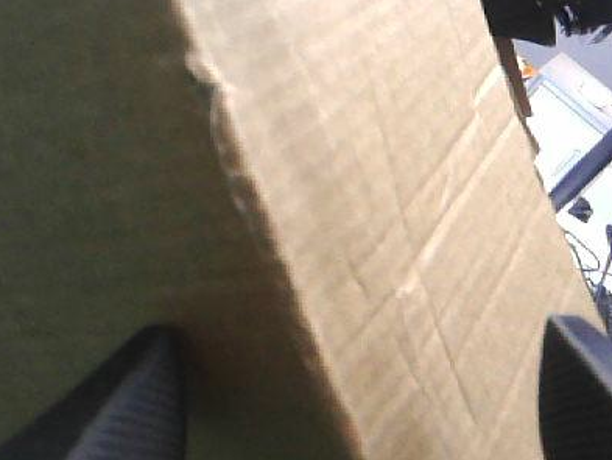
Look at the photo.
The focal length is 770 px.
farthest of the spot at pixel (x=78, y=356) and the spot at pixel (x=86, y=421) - The spot at pixel (x=78, y=356).
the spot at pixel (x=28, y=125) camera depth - 115 mm.
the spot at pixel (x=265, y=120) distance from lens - 108 mm.
